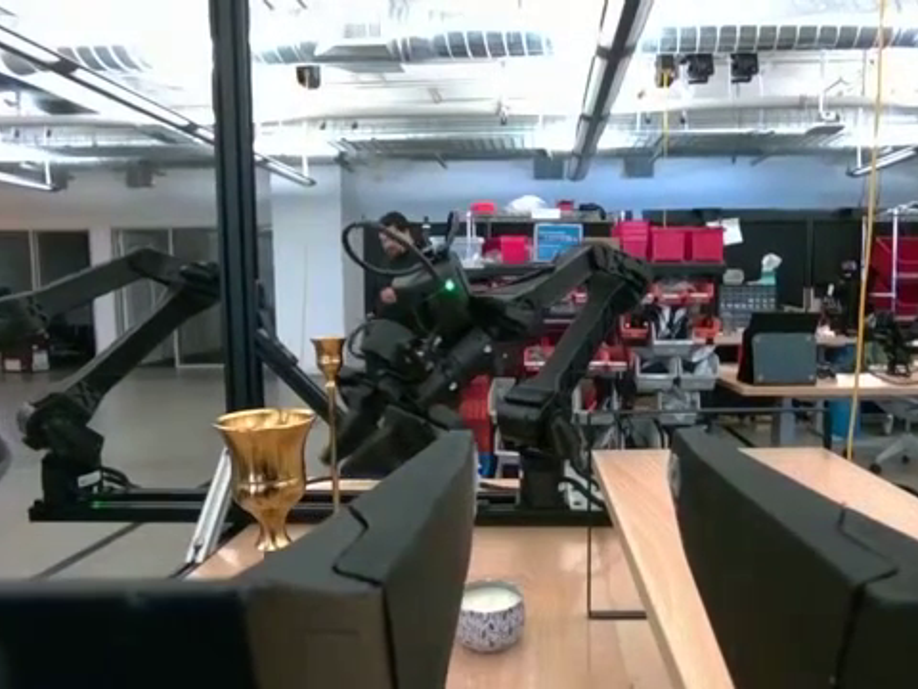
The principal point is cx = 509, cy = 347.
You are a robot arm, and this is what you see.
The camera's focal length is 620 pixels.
Operator: Quick one: the gold cup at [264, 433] relative to the gripper fingertips, in cm, axes x forward, y left, z up?
Robot: (9.0, 9.0, -0.9)
